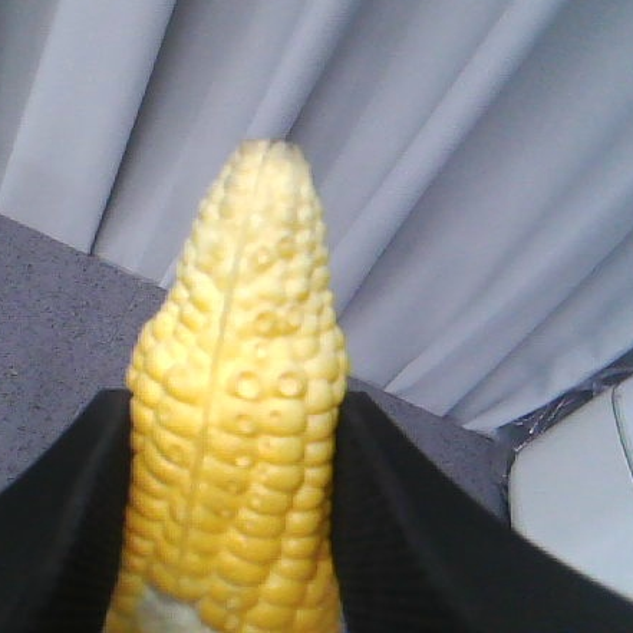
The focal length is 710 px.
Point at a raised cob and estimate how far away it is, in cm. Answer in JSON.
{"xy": [238, 376], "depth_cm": 10.6}
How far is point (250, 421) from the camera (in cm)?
10.6
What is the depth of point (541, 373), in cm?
66.7
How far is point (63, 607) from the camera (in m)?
0.074
